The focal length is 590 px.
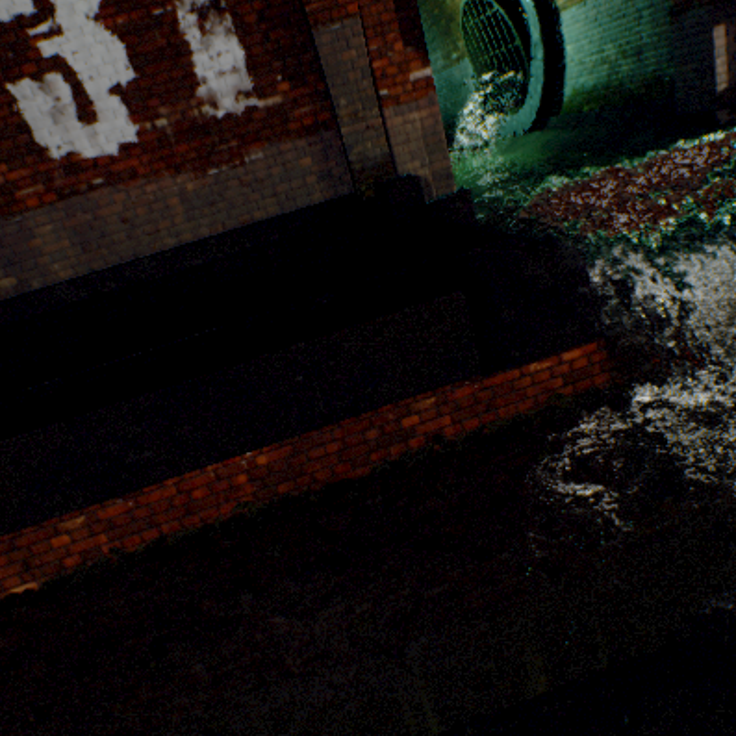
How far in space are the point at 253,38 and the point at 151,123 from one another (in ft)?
4.20

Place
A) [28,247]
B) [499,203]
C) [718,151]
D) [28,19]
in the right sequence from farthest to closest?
1. [499,203]
2. [718,151]
3. [28,247]
4. [28,19]

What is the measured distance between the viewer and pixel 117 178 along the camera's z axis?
5.77m

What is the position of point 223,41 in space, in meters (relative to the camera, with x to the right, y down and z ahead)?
(-1.39, -3.12, 5.57)

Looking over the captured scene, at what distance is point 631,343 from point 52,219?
5.49 m

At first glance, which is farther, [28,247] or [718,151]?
[718,151]

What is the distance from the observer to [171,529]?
182 inches

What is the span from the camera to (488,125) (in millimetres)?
14503

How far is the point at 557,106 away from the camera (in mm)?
11311

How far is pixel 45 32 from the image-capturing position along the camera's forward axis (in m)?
5.26

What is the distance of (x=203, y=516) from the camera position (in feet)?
15.2

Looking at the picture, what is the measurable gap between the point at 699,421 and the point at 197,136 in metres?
5.52

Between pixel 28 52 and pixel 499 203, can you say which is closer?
pixel 28 52

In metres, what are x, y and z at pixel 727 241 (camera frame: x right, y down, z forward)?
(3.10, -1.10, 5.20)

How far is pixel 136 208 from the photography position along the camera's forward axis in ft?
19.3

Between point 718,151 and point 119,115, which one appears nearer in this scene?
point 119,115

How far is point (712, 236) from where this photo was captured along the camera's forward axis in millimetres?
5328

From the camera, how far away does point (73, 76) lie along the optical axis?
5.41m

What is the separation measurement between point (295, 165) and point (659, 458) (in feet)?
14.7

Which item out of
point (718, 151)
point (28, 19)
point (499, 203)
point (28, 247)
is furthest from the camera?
point (499, 203)

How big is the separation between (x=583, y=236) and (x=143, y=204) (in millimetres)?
4209

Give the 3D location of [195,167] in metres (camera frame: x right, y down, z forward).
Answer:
(-1.74, -2.02, 5.88)

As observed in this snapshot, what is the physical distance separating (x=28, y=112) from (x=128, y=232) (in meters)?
1.36
